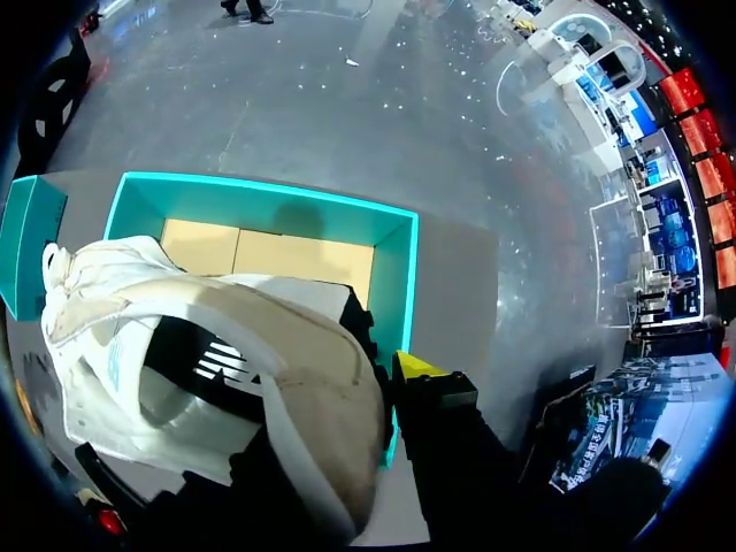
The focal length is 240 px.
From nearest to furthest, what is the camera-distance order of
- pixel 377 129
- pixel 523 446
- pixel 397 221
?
pixel 397 221, pixel 377 129, pixel 523 446

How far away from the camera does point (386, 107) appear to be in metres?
0.450

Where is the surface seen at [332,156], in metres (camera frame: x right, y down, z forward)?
(-0.066, -0.190, 0.395)

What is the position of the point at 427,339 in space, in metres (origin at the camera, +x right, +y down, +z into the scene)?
(0.098, 0.128, 0.400)

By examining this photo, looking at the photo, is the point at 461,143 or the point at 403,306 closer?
the point at 403,306

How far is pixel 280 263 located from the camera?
1.110 feet

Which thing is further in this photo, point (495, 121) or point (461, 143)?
point (495, 121)

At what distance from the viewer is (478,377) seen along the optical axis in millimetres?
424

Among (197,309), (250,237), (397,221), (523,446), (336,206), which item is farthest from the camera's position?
(523,446)

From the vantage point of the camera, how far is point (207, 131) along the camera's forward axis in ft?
1.086

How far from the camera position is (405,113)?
1.517 ft

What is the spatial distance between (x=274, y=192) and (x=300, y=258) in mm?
140

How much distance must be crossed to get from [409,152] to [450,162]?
3.85 inches

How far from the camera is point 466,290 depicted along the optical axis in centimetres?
43.8

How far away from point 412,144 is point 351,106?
150 millimetres

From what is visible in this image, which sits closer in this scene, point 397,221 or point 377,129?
point 397,221

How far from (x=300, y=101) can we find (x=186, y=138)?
238mm

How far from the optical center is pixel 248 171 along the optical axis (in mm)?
347

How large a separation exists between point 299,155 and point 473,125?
457mm

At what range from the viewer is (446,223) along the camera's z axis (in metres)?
0.446

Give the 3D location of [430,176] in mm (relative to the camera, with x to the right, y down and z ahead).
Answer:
(119, -176, 451)

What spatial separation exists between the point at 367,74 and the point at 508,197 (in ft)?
1.511

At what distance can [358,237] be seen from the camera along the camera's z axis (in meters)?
0.338
